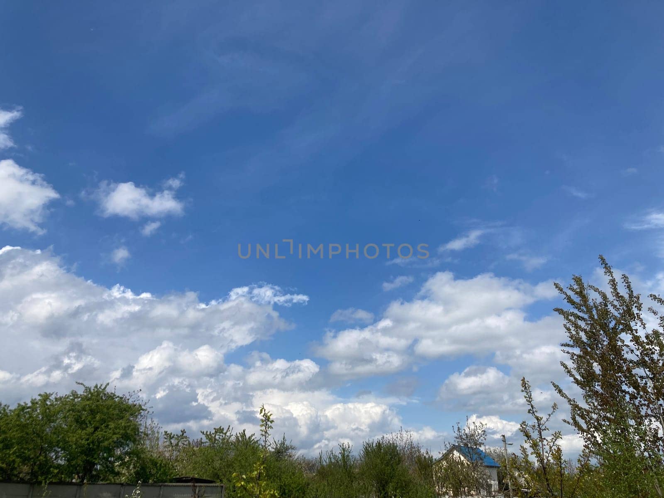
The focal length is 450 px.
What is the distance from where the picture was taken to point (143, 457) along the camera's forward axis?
2944cm

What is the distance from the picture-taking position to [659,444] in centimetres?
1388

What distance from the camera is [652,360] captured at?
15219mm

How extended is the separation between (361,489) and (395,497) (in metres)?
2.36

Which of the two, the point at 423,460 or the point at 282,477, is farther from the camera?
the point at 423,460

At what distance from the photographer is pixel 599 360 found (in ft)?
53.7

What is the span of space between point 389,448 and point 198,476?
13.8 m

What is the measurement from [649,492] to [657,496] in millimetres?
267

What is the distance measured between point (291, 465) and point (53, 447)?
14.7 meters

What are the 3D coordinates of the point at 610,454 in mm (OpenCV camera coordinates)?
(7644, 5629, 12281)

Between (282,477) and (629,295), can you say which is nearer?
(629,295)

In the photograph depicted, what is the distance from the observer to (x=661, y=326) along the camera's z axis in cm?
1577

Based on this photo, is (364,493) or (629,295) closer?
(629,295)

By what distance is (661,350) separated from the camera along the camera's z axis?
49.4 feet

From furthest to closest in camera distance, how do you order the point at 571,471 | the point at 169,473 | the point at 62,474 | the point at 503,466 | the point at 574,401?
the point at 169,473 → the point at 62,474 → the point at 571,471 → the point at 574,401 → the point at 503,466

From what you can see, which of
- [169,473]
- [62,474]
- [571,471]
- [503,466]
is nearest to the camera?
[503,466]

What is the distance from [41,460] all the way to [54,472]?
1059 millimetres

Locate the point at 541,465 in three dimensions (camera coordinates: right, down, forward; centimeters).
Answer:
(482, 498, 1028)

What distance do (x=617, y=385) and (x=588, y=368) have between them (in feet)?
3.50

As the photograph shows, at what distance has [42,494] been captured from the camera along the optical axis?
23.4 metres

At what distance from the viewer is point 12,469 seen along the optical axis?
2450cm

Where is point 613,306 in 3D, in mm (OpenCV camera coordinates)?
(10839, 2228, 17234)

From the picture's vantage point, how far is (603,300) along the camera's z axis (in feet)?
57.3
